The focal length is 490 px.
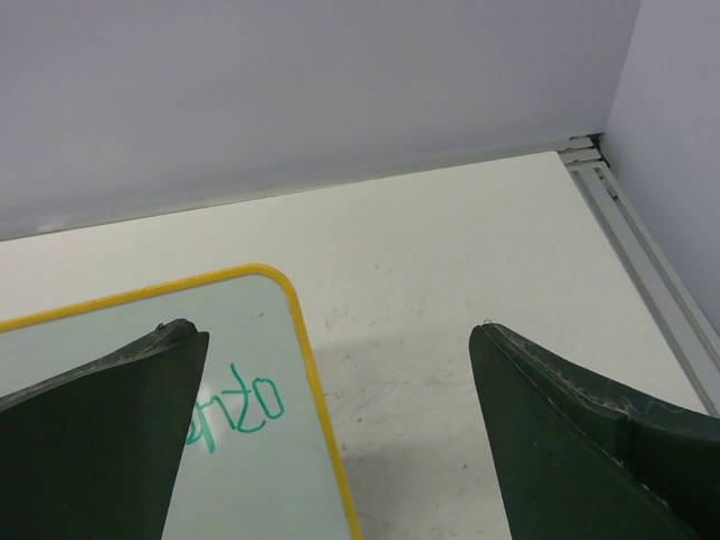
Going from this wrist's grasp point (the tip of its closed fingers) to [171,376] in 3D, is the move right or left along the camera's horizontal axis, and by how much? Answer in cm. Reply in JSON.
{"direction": "left", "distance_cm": 3.9}

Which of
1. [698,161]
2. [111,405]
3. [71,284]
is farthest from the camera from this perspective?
[71,284]

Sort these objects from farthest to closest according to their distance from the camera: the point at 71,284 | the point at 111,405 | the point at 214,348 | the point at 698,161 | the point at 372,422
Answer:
the point at 71,284 → the point at 698,161 → the point at 372,422 → the point at 214,348 → the point at 111,405

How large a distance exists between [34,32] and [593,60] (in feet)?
2.271

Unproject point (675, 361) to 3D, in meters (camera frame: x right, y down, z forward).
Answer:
(0.308, 0.090, 0.483)

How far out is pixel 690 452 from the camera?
5.7cm

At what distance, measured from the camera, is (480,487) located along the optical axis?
1.410 feet

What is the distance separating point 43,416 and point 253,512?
0.285 metres

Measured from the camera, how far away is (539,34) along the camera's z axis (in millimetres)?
613

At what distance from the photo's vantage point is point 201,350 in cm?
14.9

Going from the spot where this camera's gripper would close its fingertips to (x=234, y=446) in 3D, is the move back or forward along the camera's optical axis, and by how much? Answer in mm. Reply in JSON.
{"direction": "forward", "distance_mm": 162}

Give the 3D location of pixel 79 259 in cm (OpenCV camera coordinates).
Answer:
(-40.5, -1.5, 68.9)

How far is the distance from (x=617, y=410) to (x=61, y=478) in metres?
0.087

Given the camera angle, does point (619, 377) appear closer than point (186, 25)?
Yes

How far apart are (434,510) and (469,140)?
1.674ft

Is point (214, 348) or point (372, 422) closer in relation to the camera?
point (214, 348)

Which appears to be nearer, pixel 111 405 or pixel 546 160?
pixel 111 405

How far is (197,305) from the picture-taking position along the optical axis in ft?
0.952

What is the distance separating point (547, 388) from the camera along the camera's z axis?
0.311ft

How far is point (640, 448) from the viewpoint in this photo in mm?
66

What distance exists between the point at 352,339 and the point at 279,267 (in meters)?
0.152

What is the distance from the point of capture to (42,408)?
7.5cm

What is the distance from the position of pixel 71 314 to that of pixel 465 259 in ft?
1.426

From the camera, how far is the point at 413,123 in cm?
69.3

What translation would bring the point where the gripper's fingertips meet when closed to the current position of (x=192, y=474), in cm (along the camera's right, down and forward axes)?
(-10.1, 11.5, 16.4)

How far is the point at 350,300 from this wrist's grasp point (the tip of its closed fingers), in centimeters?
42.9

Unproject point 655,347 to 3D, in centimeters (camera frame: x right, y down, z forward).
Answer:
(29.5, 7.7, 49.4)
